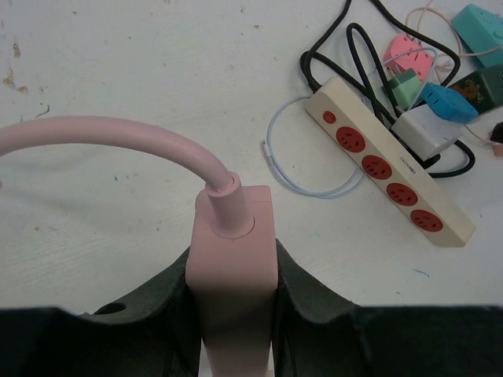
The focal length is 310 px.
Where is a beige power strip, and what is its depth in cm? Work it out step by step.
Pixel: (334, 106)
Opposite edges: (319, 90), (464, 245)
Apparent size = √((464 - 319)² + (245 - 90)²) = 212 px
Actual size ≈ 24.2 cm
Depth = focal length · actual size / apparent size = 310 · 24.2 / 212 = 35.4 cm
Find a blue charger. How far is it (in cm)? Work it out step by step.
Pixel: (448, 104)
Opposite edges: (427, 83), (467, 123)
Apparent size = √((467 - 427)² + (123 - 83)²) = 57 px
Actual size ≈ 6.9 cm
Depth = focal length · actual size / apparent size = 310 · 6.9 / 57 = 37.5 cm
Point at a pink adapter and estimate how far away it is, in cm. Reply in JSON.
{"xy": [231, 269], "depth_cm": 8.9}
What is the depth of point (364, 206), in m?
0.369
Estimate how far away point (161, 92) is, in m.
0.324
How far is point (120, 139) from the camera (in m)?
0.078
